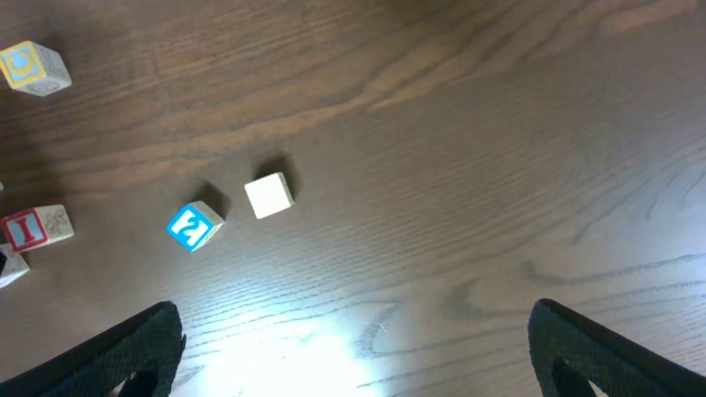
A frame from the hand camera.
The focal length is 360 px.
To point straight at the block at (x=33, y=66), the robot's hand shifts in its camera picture up.
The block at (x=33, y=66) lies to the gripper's left.
